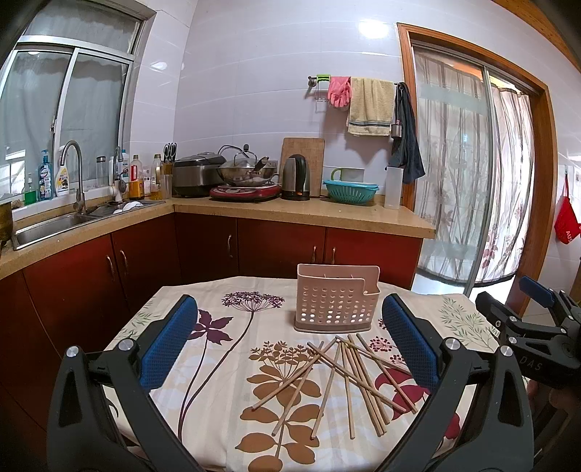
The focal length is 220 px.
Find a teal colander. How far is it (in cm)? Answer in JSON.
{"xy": [344, 192], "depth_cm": 104.9}
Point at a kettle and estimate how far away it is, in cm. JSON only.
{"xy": [295, 173], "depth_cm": 105.6}
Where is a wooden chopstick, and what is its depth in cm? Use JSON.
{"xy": [406, 399], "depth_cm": 26.7}
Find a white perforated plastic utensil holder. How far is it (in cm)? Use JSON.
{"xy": [336, 297], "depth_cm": 44.1}
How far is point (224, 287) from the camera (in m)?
0.66
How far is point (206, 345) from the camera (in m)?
0.40
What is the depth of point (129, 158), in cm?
110.8
